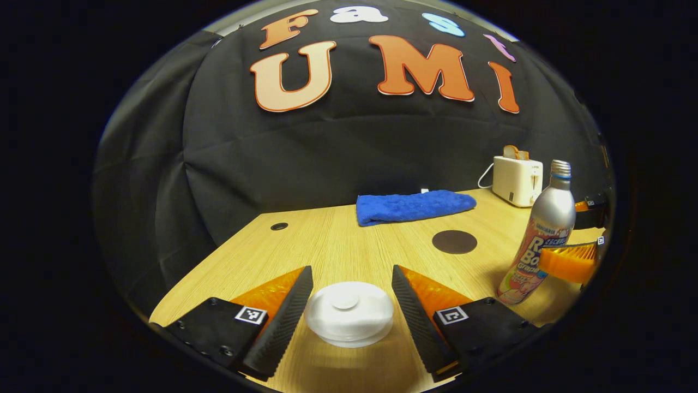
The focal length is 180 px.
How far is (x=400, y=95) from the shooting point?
0.438 m

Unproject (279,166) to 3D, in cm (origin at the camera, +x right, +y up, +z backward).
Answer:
(-23.5, 12.9, -54.6)

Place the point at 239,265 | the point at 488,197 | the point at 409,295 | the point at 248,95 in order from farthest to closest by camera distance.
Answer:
the point at 488,197
the point at 248,95
the point at 239,265
the point at 409,295

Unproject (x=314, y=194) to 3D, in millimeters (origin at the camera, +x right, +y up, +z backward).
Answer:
(-121, 21, -598)

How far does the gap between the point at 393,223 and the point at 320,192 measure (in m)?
0.288

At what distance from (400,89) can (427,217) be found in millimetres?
445

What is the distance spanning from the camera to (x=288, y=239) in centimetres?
41.4

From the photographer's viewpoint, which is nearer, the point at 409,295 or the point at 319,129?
the point at 409,295

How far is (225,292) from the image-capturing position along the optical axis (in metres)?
0.199

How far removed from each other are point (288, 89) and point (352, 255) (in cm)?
58.2

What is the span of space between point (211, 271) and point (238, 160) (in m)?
0.432

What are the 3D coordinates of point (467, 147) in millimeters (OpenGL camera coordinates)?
(429, 216, -505)

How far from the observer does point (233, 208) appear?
57.4 cm

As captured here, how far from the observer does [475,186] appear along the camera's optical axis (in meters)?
0.567

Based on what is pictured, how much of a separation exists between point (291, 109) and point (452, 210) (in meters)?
0.590

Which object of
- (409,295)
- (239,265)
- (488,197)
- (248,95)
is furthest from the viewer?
(488,197)

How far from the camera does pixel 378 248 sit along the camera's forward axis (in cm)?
33.3

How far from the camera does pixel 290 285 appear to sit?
112mm

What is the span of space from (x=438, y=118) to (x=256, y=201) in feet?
2.398

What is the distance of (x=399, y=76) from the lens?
0.400 meters

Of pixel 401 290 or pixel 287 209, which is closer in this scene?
pixel 401 290

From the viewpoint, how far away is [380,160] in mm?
545

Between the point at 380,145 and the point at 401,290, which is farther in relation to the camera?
the point at 380,145
